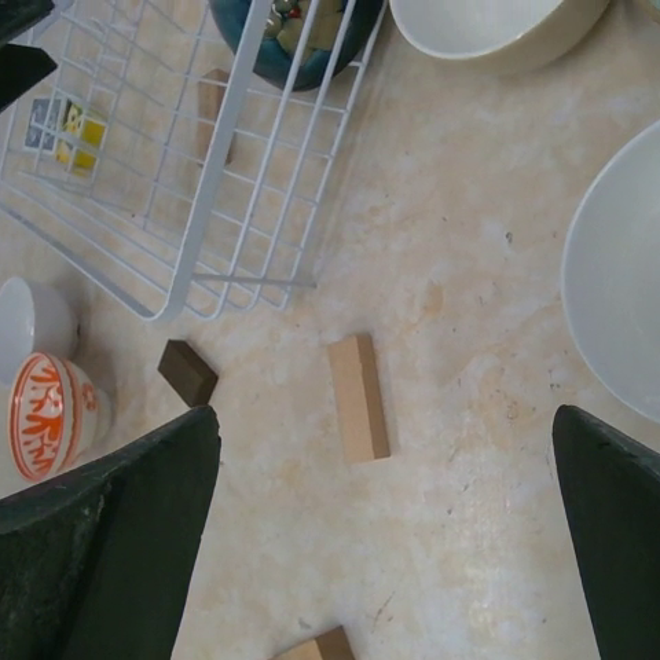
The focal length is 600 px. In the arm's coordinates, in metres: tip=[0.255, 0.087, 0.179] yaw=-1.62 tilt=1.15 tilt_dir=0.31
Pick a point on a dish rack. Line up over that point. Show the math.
Dish rack: pixel (197, 213)
Spot straight below the gripper: (609, 421)
Error right in the picture ≈ -0.162 m
Error up in the picture ≈ 0.102 m
Picture right, in the arm's axes = (cos(yaw), sin(yaw)) = (cos(-1.62), sin(-1.62)) = (-0.049, -0.999)
Picture up, in the arm's axes = (-sin(yaw), cos(yaw)) = (0.999, -0.049)
Move = error right × picture right + error up × picture up = -0.162 × (-0.049, -0.999) + 0.102 × (0.999, -0.049) = (0.110, 0.157) m
Target = tip + move = (0.255, 0.087) + (0.110, 0.157) = (0.365, 0.244) m
Length of the move = √(0.110² + 0.157²) = 0.192 m
Already lined up (within 0.02 m)? 0.192 ≥ 0.02, so no
